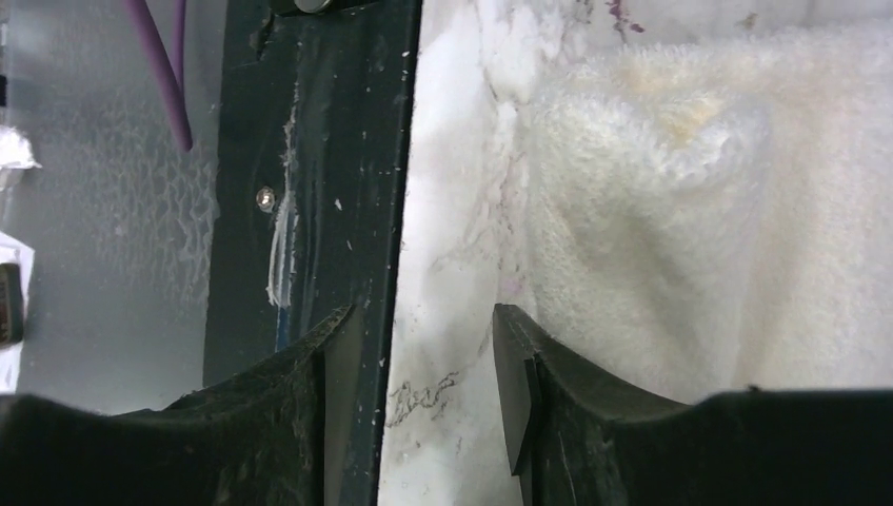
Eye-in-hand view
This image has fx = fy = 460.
The arm's lateral step to align the jaws with the plain white textured towel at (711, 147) is 7cm to the right.
